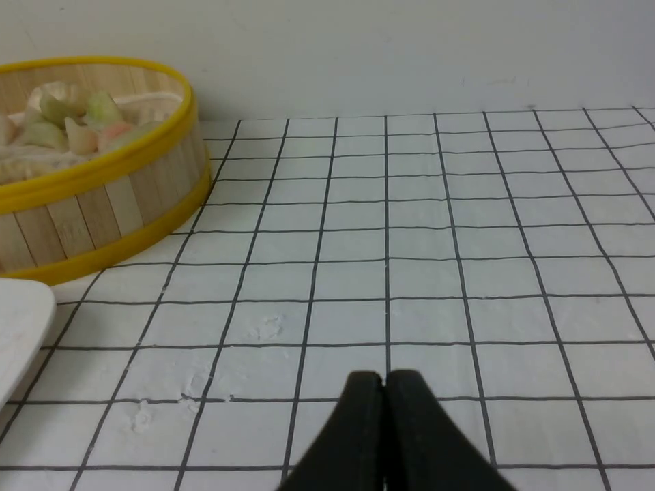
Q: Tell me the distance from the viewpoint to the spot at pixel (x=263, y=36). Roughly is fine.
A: 57 centimetres
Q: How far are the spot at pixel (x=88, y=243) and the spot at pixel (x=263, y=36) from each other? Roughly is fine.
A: 26 centimetres
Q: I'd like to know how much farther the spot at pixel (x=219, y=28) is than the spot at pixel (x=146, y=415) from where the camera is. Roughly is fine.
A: 25 centimetres
